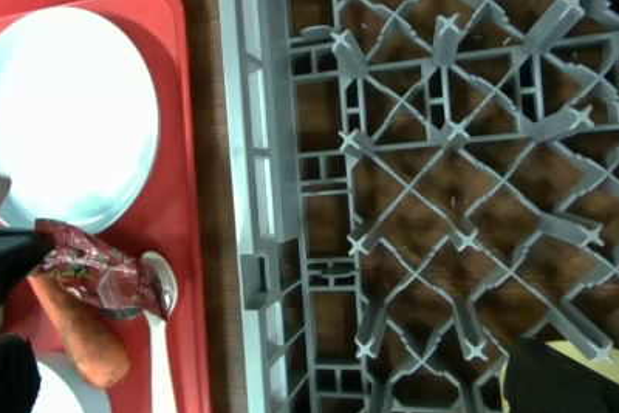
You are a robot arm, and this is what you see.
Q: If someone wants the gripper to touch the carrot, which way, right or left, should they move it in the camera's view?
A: Left
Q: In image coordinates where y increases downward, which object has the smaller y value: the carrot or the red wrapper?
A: The red wrapper
